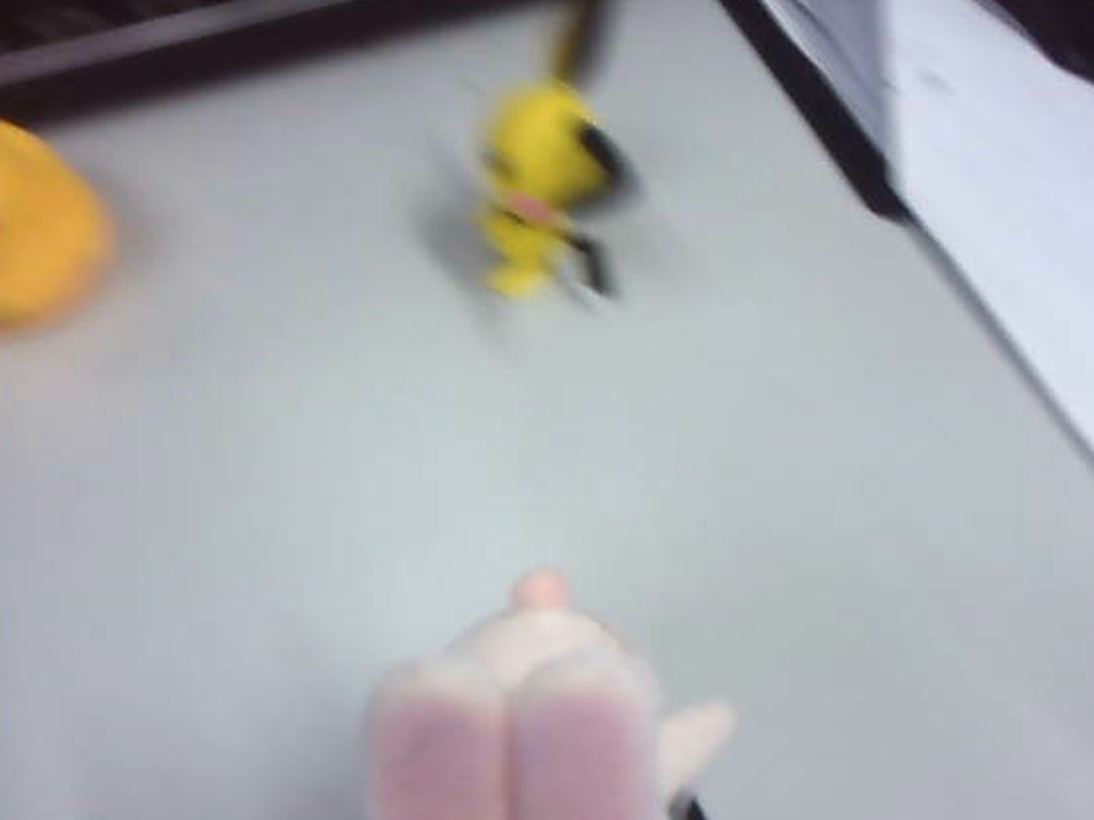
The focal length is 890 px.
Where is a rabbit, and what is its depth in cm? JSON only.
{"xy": [524, 755], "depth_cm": 8.3}
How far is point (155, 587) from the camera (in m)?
0.17
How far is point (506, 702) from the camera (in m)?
0.09
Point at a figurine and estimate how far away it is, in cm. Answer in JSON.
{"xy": [544, 192], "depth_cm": 20.4}
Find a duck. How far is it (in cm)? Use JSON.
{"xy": [30, 242], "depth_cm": 18.4}
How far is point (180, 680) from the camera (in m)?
0.16
